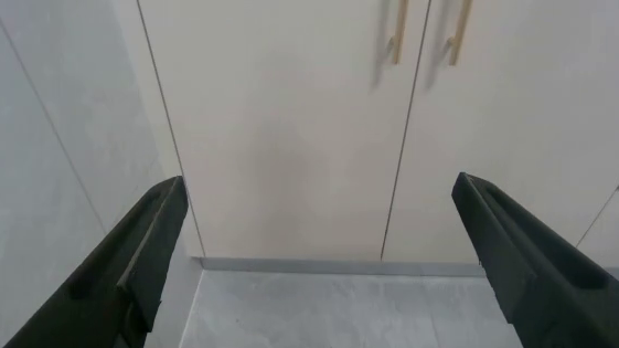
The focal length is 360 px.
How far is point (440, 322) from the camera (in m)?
0.836
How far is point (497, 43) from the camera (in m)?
0.535
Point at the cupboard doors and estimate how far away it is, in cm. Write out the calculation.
Position in the image: (286, 133)
Opposite edges: (174, 130), (404, 130)
Span in pixels = 404 - 174 = 230 px
Real span ≈ 40.7 cm
Depth = focal length * real span / span in pixels = 360 * 40.7 / 230 = 63.7 cm
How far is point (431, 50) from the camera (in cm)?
54.2
